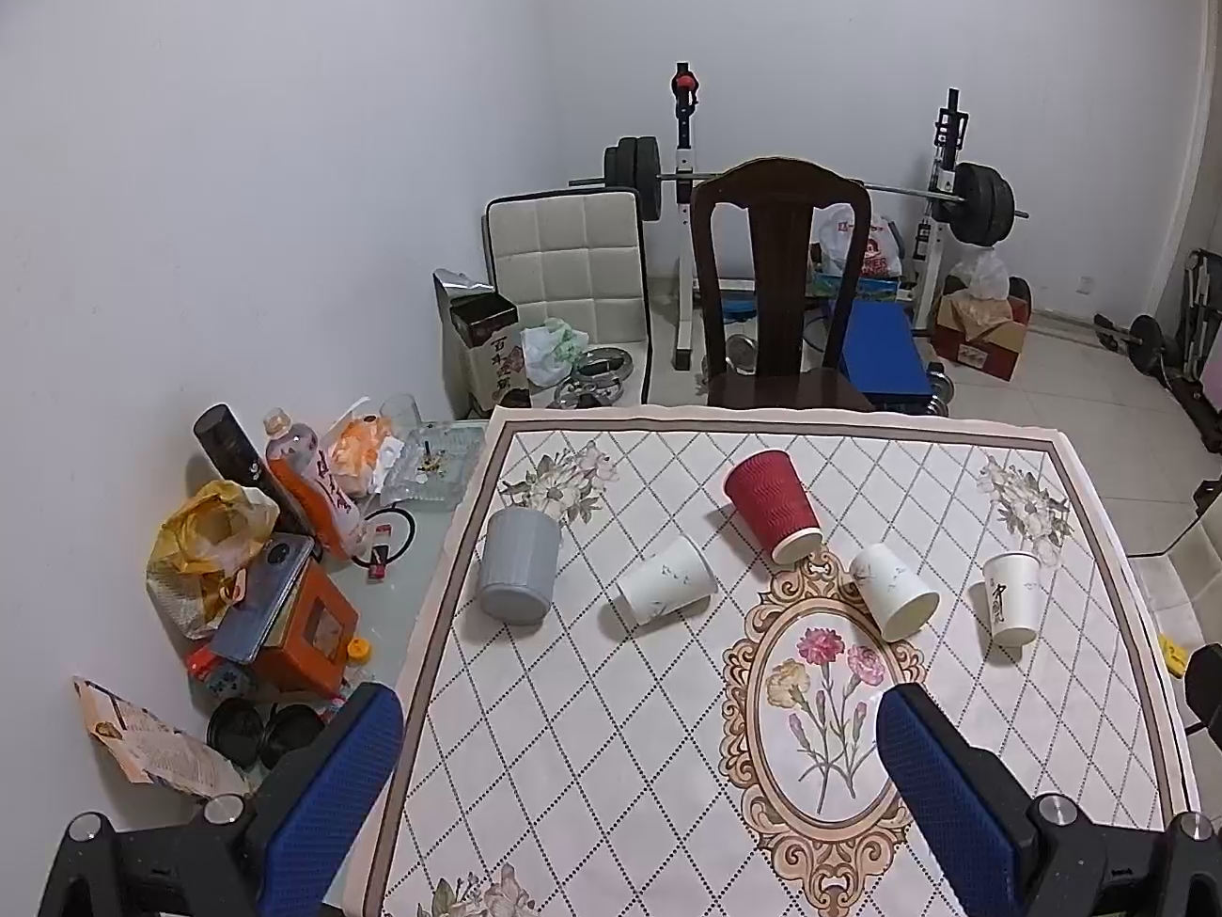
In reality, the white paper cup seen at x=676, y=577 is 59 mm wide.
A ruler laid along the red ribbed cup seen at x=764, y=488 would read about 125 mm.
Lengthwise, the white paper cup seen at x=676, y=577 comes in at around 90 mm.
The white paper cup seen at x=676, y=577 lies at roughly 568 mm from the camera.
The 3D distance between the grey cup seen at x=519, y=561 and the red ribbed cup seen at x=764, y=488 comes to 272 mm.
